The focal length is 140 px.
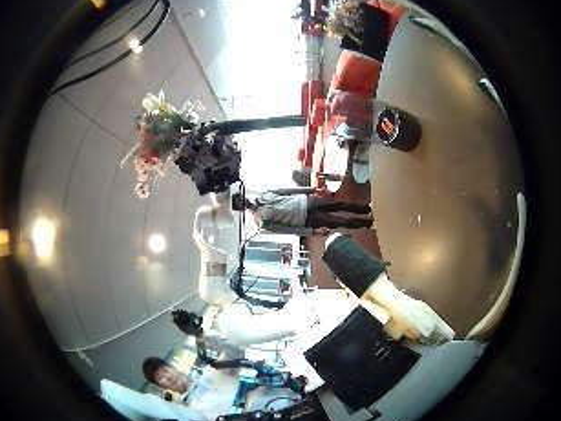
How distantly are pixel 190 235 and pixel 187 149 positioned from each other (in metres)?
2.56

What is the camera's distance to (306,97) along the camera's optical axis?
3.38 m

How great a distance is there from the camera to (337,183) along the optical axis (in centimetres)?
162.0

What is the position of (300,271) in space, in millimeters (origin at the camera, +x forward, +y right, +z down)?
(4726, 739, 2197)

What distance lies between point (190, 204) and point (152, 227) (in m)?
0.94

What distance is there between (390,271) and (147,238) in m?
2.23

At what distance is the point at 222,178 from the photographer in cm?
40.2

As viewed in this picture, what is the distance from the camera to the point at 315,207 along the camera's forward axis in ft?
4.46

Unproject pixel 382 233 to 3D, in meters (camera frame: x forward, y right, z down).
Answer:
(0.424, 0.364, 0.081)

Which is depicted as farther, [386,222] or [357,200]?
[357,200]

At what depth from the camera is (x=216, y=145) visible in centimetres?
27.3

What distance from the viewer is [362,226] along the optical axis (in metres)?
1.39

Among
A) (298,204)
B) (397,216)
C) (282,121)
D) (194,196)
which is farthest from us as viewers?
(194,196)

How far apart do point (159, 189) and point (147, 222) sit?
1.651 feet

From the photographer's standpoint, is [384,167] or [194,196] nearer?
[384,167]

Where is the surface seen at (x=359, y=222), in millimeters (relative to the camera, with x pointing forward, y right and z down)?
(1384, 849, 129)

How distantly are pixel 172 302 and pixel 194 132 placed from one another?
2566mm

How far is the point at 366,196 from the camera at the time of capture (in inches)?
66.09

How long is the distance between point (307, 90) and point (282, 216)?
13.783ft

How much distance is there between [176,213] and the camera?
6.133 ft

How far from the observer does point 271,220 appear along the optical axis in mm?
1333

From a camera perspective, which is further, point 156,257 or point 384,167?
point 156,257

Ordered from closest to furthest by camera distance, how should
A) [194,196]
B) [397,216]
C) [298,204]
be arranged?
[397,216]
[298,204]
[194,196]
